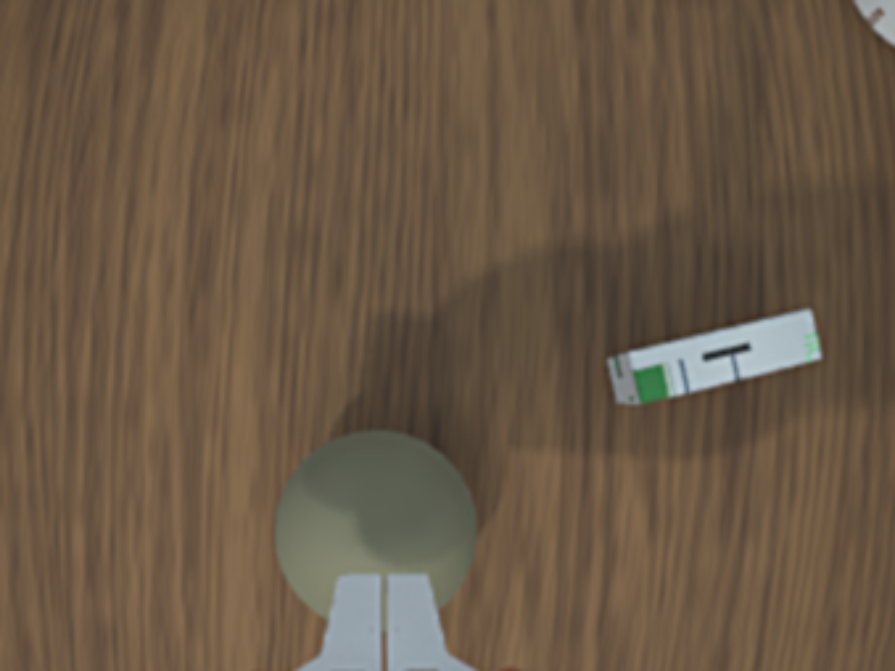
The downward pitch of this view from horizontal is 84 deg.
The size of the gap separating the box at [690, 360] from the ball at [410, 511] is 5.2 cm.
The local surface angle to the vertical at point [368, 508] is 67 deg.
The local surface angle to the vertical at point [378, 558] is 79 deg.
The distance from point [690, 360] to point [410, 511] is 8.3 cm.
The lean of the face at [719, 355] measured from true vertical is 90 deg.
